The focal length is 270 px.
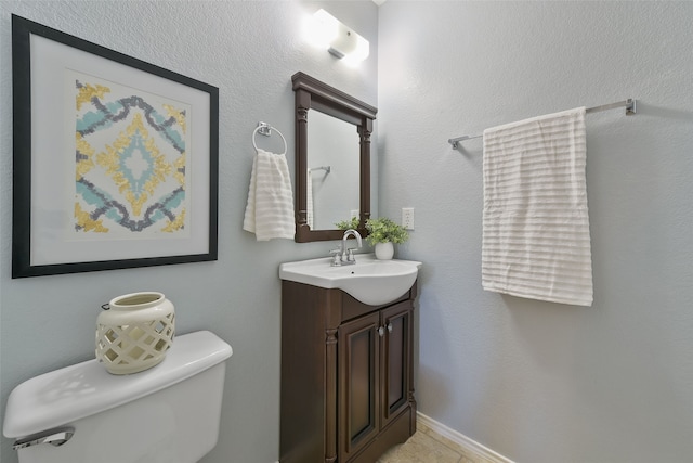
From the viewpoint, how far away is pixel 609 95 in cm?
104

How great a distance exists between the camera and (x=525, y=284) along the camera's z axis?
116cm

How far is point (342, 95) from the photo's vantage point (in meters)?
1.50

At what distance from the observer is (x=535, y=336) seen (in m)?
1.21

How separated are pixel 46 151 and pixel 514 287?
1.69 m

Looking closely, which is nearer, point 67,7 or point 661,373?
point 67,7

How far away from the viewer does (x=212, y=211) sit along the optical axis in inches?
42.1

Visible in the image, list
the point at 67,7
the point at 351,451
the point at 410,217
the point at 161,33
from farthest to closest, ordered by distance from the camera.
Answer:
the point at 410,217, the point at 351,451, the point at 161,33, the point at 67,7

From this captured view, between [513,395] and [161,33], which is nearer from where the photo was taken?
[161,33]

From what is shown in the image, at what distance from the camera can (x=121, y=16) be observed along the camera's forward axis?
0.88 metres

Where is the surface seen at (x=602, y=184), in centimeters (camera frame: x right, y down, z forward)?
(99, -18, 106)

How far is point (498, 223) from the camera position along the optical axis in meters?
1.24

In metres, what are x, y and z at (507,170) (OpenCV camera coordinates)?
(0.72, -0.27, 1.22)

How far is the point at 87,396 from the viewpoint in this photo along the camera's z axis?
0.67 m

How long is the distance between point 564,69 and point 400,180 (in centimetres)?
87

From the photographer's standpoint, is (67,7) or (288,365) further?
(288,365)

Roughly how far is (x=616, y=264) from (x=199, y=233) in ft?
5.21

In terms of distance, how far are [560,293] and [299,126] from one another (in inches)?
52.9

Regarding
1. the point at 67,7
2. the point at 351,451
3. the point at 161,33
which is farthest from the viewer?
the point at 351,451

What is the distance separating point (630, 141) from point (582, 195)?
247 millimetres

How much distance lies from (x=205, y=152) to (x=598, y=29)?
62.8 inches

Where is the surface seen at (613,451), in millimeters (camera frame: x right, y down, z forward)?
(1028, 847, 1055)

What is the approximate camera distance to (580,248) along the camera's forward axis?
1043 mm
